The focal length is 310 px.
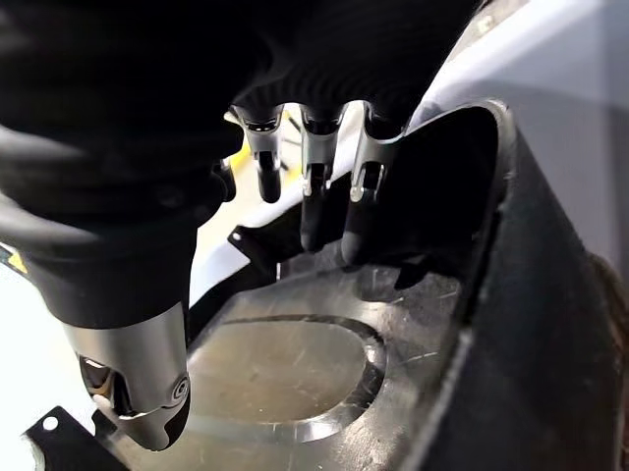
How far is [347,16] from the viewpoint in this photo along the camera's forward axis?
0.057 metres

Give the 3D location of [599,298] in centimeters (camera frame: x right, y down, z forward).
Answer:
(7.5, 1.2, 7.7)

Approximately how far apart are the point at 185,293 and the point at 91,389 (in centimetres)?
3.3

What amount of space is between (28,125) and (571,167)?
16.2cm

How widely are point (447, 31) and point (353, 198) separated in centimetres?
8.1

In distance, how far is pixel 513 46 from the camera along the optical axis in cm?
11.4

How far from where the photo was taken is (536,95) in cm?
11.8

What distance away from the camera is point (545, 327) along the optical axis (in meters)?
0.063

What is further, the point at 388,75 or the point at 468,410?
the point at 388,75

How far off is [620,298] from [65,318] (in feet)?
0.463

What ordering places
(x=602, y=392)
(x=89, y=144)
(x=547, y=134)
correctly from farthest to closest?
1. (x=547, y=134)
2. (x=602, y=392)
3. (x=89, y=144)

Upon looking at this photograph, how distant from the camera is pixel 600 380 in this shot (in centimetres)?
6.6

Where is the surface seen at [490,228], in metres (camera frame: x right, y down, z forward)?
(0.040, -0.005, 0.064)

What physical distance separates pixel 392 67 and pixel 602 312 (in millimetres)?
79

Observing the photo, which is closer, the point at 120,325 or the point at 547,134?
the point at 120,325

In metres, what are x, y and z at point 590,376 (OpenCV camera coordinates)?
(0.061, 0.027, 0.065)

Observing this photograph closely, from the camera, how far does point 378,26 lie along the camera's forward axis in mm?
61

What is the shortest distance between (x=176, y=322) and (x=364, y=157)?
94 millimetres

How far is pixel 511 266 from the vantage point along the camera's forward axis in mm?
63

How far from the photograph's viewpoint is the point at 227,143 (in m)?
0.061

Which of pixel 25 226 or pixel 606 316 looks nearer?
pixel 25 226

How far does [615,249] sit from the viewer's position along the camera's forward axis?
0.373ft

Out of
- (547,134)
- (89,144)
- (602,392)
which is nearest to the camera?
(89,144)
